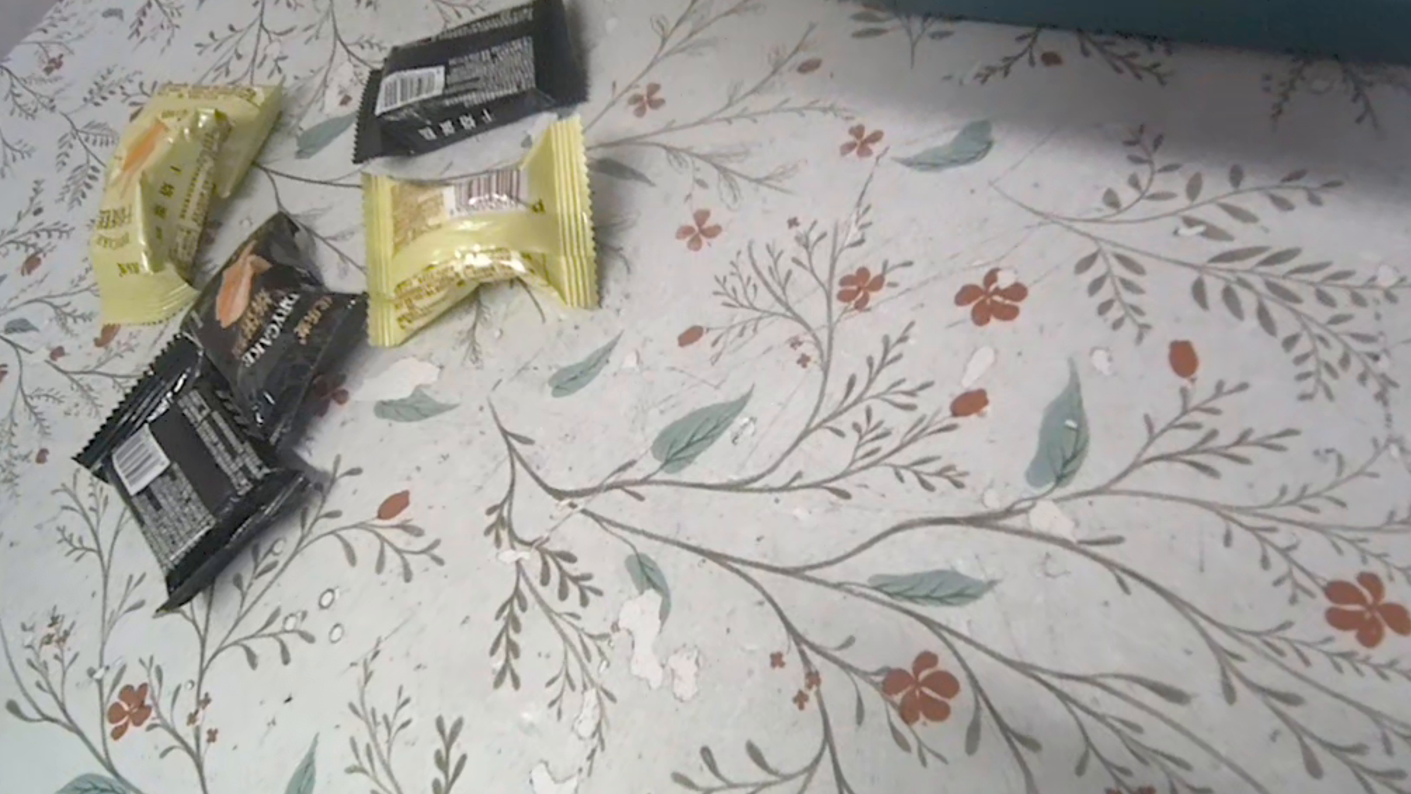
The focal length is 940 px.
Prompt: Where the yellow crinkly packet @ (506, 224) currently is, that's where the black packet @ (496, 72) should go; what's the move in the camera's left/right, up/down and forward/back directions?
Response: 1.9 cm right / 6.4 cm down / 6.0 cm back

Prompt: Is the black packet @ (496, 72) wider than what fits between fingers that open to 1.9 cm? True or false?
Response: True

